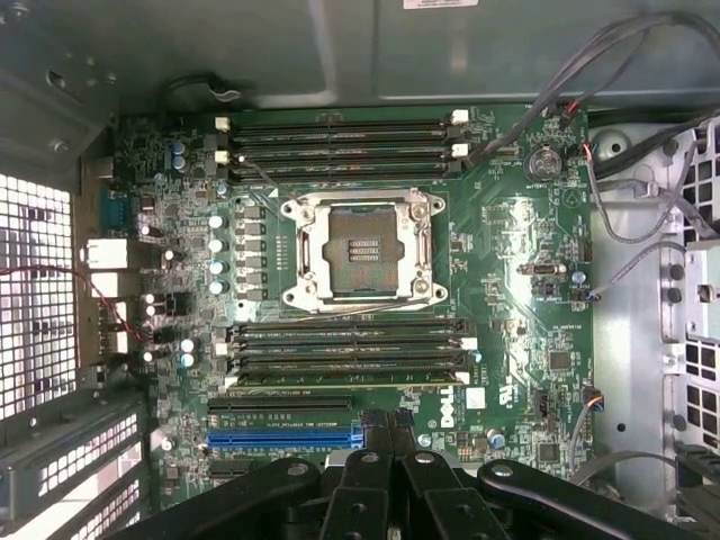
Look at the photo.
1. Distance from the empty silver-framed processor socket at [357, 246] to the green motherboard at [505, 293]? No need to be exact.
10 centimetres.
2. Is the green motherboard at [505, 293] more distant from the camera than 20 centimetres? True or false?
True.
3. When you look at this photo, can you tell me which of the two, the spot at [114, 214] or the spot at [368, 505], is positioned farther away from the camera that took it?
The spot at [114, 214].
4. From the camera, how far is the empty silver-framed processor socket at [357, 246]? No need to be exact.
28 centimetres.
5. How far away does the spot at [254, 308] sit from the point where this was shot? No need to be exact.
28 centimetres.
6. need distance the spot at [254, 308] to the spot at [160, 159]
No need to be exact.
11 centimetres.
